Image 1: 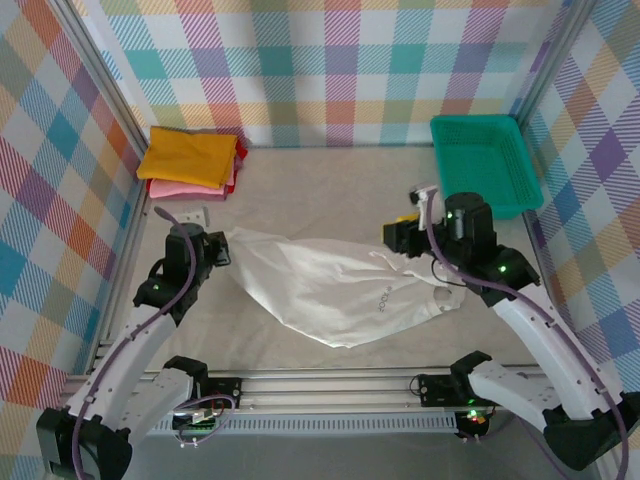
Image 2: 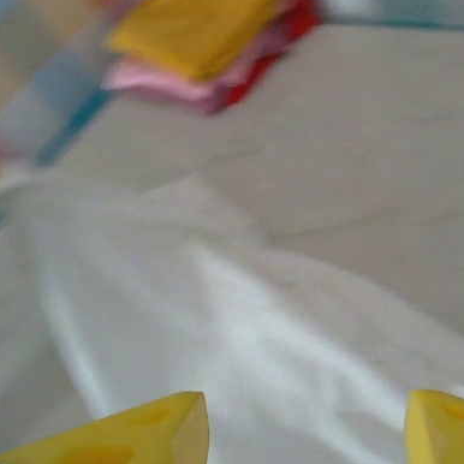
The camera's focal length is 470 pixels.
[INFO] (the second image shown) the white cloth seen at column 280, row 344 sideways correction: 19 millimetres left
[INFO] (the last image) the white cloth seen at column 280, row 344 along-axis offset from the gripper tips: 270 millimetres
